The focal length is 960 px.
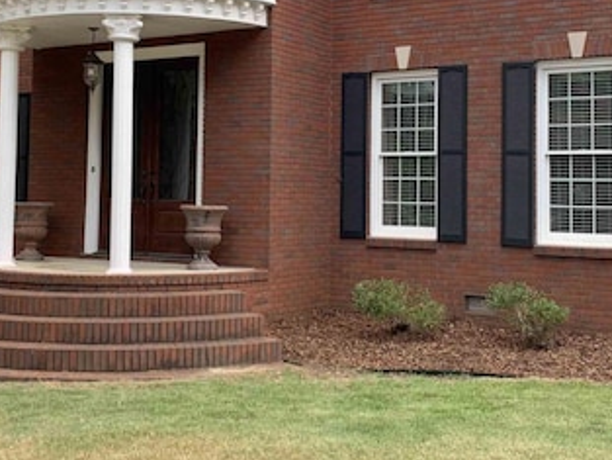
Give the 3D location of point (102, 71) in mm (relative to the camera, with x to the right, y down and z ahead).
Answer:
(-2618, -2036, 12191)

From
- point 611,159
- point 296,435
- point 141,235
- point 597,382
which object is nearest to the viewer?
point 296,435

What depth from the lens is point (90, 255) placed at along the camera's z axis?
12228 millimetres

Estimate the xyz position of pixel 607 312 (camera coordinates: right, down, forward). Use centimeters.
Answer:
(305, 82, 989)

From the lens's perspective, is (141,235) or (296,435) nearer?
(296,435)

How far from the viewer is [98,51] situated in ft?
39.5

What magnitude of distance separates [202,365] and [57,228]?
442 cm

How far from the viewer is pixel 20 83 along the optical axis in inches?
565

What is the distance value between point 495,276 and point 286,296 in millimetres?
2296

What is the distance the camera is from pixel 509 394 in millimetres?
7396

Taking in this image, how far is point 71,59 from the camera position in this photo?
1236 cm

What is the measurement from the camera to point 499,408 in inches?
272

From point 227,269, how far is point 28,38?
3685mm

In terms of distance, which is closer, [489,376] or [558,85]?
[489,376]

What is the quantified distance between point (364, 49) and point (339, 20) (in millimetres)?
531

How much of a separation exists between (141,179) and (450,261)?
396 centimetres

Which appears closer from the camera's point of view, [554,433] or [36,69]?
[554,433]

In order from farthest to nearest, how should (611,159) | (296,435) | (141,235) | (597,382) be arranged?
(141,235), (611,159), (597,382), (296,435)

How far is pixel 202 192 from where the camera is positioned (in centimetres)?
1099

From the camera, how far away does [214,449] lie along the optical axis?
19.2 ft

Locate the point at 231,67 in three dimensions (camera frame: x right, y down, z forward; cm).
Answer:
(-85, -184, 1077)

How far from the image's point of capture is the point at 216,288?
388 inches

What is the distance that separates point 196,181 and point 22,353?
3.37 metres
